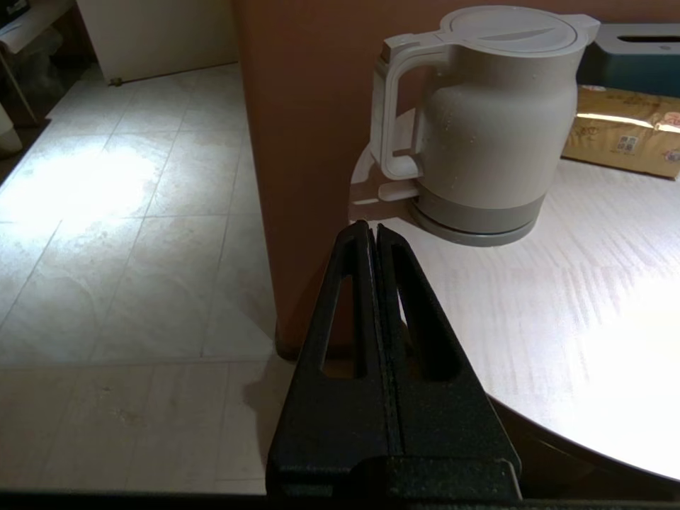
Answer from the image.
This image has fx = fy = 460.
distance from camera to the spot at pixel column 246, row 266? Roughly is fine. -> The spot at pixel column 246, row 266 sits about 155 cm away.
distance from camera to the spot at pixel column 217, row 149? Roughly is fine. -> The spot at pixel column 217, row 149 sits about 197 cm away.
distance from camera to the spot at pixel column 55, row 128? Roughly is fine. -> The spot at pixel column 55, row 128 sits about 206 cm away.
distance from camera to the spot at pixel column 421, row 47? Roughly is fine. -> The spot at pixel column 421, row 47 sits about 38 cm away.
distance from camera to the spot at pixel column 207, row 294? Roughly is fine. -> The spot at pixel column 207, row 294 sits about 146 cm away.
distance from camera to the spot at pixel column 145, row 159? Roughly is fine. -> The spot at pixel column 145, row 159 sits about 192 cm away.
